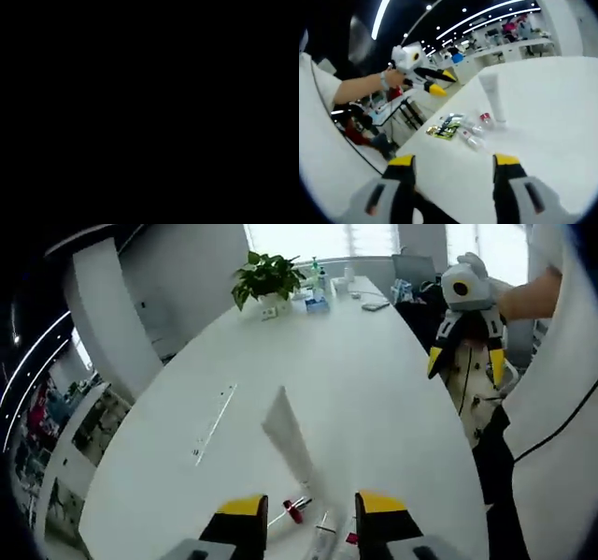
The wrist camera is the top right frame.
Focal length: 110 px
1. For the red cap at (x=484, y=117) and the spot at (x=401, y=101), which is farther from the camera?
the spot at (x=401, y=101)
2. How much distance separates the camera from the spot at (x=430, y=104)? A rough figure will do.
2284 mm
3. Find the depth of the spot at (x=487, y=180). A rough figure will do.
212 mm
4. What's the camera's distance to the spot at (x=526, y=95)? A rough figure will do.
378 mm
